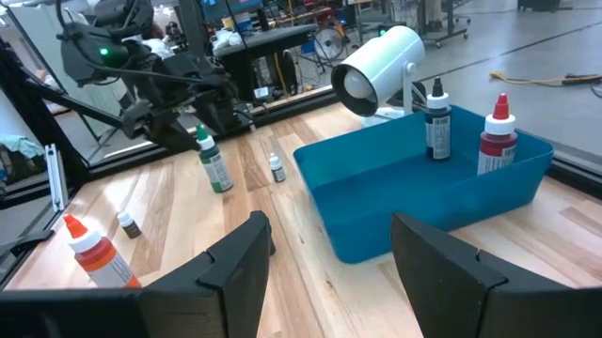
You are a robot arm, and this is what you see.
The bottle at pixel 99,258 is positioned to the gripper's left.
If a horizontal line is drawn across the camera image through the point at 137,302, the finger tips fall above it.
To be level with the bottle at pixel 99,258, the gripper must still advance 0.170m.
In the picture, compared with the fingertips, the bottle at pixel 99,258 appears lower.
